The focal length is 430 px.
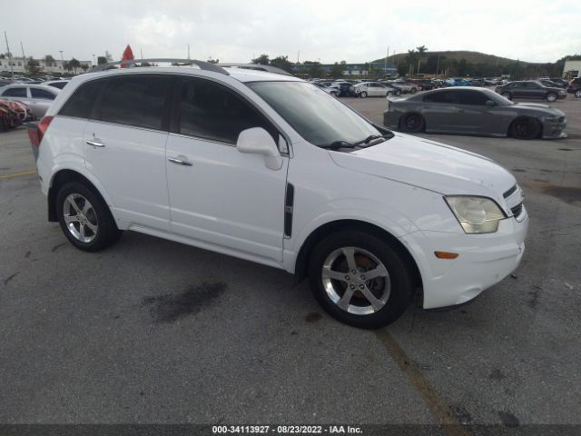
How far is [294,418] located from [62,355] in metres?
1.59

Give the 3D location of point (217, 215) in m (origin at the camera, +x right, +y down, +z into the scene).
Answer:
(-0.58, -0.02, 3.39)

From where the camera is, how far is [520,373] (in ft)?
8.70

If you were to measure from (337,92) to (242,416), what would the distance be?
128 ft

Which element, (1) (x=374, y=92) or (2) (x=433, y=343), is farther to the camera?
(1) (x=374, y=92)

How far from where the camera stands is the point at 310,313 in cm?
331

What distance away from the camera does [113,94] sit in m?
3.93

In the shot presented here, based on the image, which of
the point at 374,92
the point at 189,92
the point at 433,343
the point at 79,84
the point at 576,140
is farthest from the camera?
the point at 374,92

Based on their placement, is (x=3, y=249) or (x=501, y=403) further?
(x=3, y=249)

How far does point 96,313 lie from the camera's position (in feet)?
10.7

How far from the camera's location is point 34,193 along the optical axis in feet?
21.6

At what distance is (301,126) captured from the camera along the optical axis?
321 cm

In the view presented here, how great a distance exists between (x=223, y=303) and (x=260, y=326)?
449 mm

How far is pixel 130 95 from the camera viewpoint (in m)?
3.81

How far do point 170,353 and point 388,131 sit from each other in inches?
113

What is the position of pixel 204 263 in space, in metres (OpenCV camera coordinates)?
(-0.83, 0.44, 4.14)

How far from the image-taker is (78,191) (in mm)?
4121

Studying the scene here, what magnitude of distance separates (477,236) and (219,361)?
5.98ft

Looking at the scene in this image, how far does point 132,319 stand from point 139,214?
1032mm

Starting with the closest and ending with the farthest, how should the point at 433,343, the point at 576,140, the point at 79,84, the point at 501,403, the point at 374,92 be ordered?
the point at 501,403, the point at 433,343, the point at 79,84, the point at 576,140, the point at 374,92

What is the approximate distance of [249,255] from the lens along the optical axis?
11.2ft

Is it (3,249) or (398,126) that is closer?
(3,249)

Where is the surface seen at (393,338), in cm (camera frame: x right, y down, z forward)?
(73, 85, 301)
